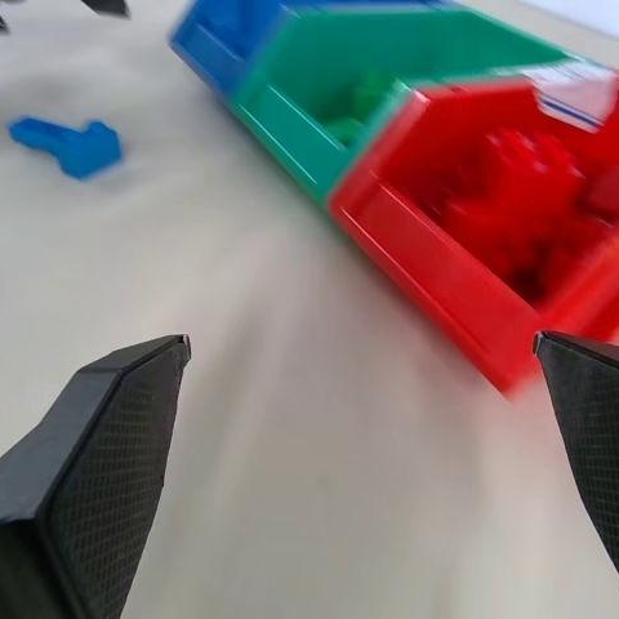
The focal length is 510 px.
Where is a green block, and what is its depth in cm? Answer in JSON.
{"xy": [357, 76], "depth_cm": 31.8}
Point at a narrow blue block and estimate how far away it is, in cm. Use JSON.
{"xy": [85, 151], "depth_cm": 26.7}
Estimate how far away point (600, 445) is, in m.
0.08
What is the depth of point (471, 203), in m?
0.20
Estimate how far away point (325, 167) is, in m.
0.24
